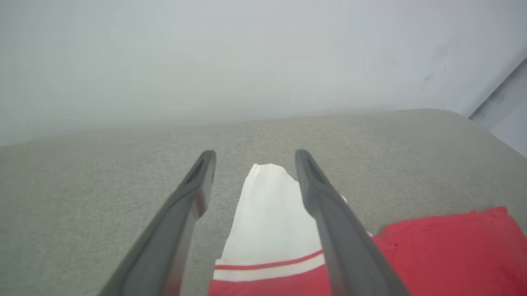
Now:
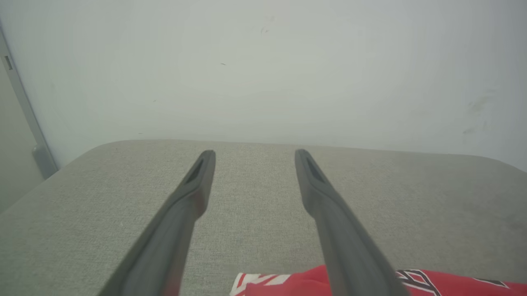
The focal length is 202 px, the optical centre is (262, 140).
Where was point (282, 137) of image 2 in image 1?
[234, 105]
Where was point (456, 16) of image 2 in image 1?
out of view
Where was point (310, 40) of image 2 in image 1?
out of view
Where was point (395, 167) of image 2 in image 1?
[378, 153]
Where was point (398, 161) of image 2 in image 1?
[378, 141]
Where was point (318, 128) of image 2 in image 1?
[279, 91]
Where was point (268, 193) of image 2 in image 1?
[219, 240]
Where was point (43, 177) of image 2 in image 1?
out of view
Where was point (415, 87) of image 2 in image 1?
[394, 34]
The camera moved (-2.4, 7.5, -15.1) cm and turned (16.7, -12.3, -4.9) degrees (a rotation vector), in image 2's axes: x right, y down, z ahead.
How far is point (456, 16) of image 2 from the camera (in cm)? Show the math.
Match in image 1: out of view, so can't triangulate
Estimated depth ≈ 53.5 cm
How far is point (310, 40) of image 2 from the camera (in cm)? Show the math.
Match in image 1: out of view, so can't triangulate
Estimated depth ≈ 55.7 cm
